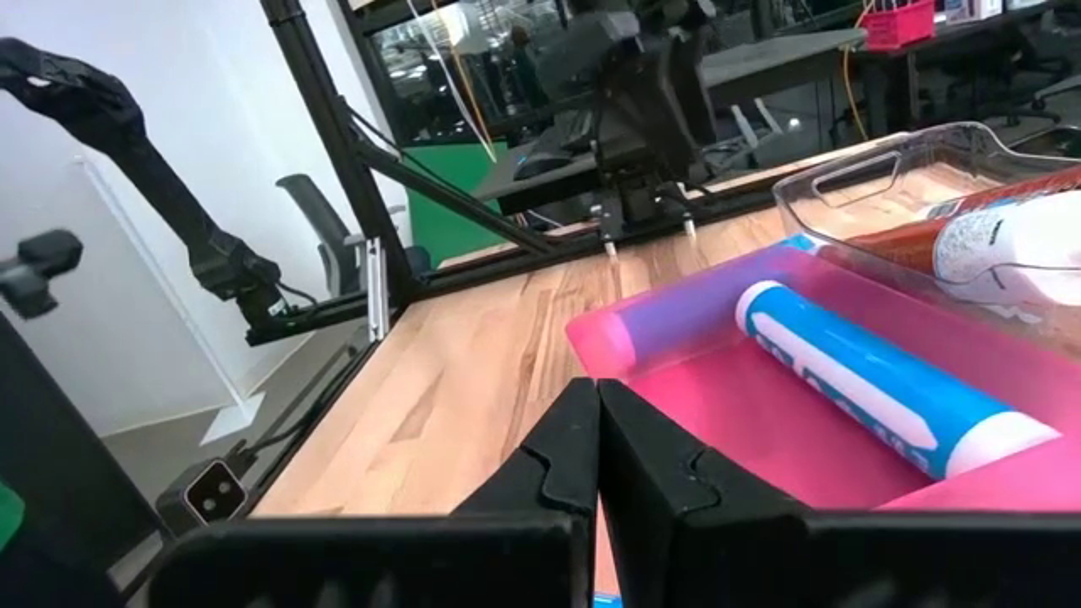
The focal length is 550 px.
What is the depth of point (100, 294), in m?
2.567
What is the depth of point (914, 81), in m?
2.805
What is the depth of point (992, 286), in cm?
25.3
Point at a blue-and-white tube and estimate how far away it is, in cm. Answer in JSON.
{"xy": [951, 428], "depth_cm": 23.0}
